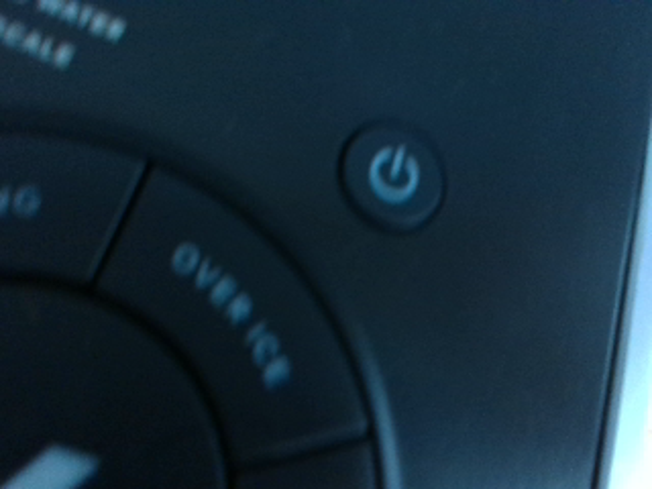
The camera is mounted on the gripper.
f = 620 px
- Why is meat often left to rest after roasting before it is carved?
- Resting helps the meat keep more of its juices when it is cut.
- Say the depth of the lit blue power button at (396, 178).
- 68 mm
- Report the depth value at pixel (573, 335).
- 69 mm
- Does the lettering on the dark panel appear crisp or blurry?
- The lettering appears blurry.
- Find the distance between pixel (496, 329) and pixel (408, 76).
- 30 mm
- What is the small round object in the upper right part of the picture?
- A power button
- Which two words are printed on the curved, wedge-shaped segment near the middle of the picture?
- The words "OVER ICE" are printed on it.
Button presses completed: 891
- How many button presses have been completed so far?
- So far, 891 button presses have been completed.
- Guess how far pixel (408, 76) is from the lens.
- 72 mm
